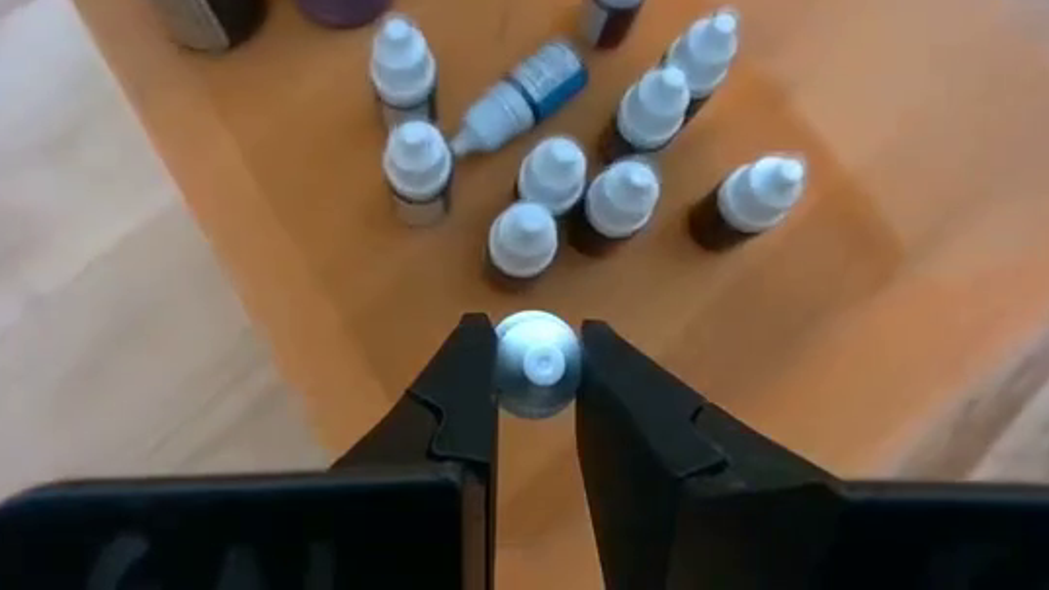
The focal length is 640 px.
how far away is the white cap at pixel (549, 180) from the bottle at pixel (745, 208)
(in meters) 0.055
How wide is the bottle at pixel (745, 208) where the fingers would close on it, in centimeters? 1.8
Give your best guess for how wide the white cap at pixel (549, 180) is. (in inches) 0.7
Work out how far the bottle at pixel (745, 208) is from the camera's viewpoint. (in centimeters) 17.1
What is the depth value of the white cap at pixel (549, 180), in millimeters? 163
